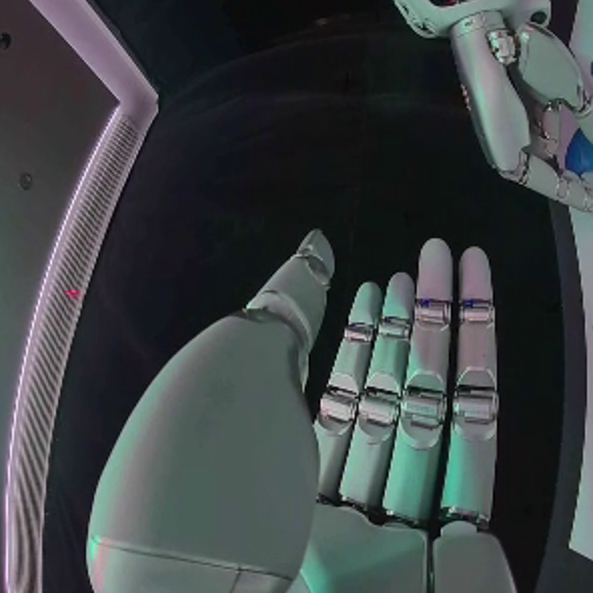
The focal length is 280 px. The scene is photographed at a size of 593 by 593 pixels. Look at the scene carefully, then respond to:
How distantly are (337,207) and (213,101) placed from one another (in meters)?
0.762

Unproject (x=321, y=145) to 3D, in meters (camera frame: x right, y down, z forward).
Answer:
(0.067, -0.320, 0.693)

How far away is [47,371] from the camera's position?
0.931 metres

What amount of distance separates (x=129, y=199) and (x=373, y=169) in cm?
106.6

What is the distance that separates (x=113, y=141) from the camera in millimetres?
1210

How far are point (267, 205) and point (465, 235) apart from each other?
1.540 ft

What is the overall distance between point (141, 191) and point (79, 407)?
30.63 inches

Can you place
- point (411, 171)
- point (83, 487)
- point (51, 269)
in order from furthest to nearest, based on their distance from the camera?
point (51, 269)
point (83, 487)
point (411, 171)

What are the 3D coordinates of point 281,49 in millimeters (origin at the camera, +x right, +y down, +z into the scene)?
(-49, -783, 937)

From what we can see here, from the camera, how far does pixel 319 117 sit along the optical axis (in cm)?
73.0

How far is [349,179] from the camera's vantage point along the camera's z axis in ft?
2.055

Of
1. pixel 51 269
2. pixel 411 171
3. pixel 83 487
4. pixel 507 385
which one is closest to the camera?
pixel 507 385

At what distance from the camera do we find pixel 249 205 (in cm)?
73.2

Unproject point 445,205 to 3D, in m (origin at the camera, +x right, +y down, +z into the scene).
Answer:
(0.306, -0.157, 0.517)

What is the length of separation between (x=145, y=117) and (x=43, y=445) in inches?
58.65

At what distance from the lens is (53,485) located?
0.817m

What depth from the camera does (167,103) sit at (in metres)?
1.258

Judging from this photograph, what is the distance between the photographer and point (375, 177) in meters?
0.601

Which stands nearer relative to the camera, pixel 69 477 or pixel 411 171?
pixel 411 171

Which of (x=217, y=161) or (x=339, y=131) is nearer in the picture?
(x=339, y=131)

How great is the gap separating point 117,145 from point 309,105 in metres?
1.110

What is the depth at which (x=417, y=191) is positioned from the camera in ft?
1.804

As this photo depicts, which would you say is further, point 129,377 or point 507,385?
point 129,377
